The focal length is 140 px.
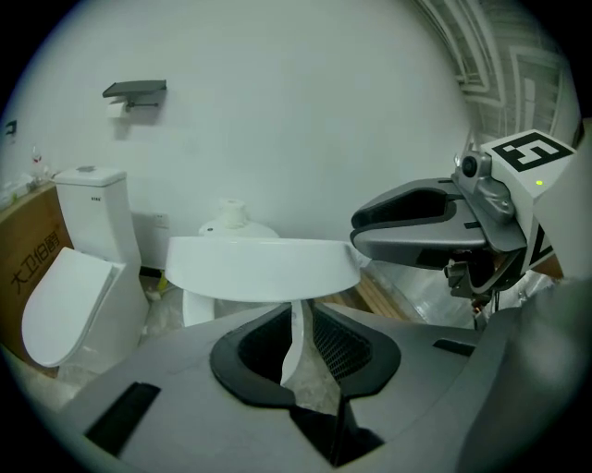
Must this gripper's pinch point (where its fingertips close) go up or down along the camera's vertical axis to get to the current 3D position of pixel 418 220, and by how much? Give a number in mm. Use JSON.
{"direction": "up", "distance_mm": 65}

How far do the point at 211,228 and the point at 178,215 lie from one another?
0.812ft

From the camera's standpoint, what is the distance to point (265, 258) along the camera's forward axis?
0.116 meters

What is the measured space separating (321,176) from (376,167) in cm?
39.1

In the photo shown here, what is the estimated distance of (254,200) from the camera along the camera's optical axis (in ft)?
2.119

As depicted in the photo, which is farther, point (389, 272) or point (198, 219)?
point (389, 272)

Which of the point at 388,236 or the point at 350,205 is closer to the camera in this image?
the point at 388,236

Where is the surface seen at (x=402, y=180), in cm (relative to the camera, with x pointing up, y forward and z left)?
(42.7, 89.1, -79.7)

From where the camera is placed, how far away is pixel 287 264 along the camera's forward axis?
0.392 feet

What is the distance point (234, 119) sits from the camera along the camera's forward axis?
1.438 feet

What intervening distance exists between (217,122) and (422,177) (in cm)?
152.4

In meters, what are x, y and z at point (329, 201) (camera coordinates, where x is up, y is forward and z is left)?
(0.198, 0.786, -0.177)

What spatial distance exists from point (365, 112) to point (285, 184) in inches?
23.55

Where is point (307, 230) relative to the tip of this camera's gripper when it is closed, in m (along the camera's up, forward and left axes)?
(0.086, 0.730, -0.042)

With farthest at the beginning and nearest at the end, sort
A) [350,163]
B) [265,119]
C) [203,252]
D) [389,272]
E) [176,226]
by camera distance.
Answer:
[389,272]
[350,163]
[176,226]
[265,119]
[203,252]

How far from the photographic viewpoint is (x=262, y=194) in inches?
25.39

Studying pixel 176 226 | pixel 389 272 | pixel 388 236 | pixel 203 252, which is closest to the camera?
pixel 388 236

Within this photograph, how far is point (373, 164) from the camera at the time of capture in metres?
0.747

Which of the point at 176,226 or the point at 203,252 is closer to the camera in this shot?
the point at 203,252

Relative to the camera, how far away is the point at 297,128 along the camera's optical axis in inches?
21.15

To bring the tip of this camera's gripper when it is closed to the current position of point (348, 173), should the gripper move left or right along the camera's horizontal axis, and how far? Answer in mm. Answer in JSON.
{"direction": "right", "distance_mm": 269}

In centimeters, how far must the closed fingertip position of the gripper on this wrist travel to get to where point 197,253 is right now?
11.0

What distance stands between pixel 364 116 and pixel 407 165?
541 millimetres

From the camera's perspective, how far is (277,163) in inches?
23.43

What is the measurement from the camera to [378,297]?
3.234 feet

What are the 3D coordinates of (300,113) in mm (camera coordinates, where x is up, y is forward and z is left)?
(544, 501, -4)
